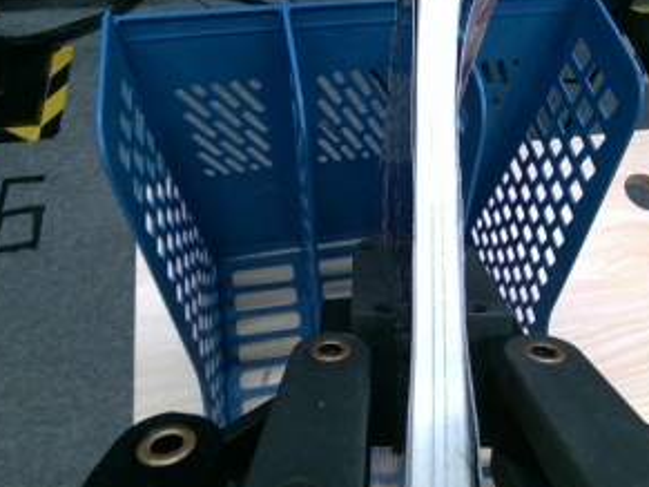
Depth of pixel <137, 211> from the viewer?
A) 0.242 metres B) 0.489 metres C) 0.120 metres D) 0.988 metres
A
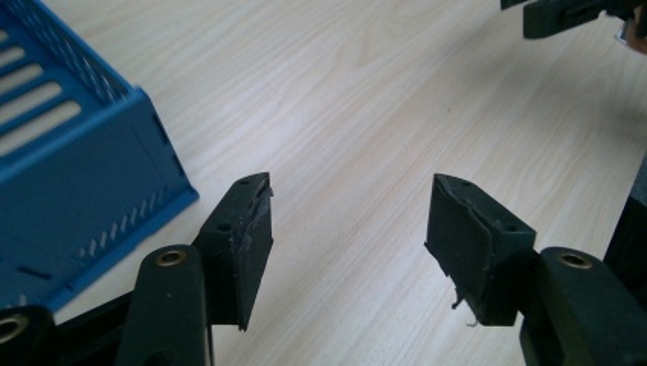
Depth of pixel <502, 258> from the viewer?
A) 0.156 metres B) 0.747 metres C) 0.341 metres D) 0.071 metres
D
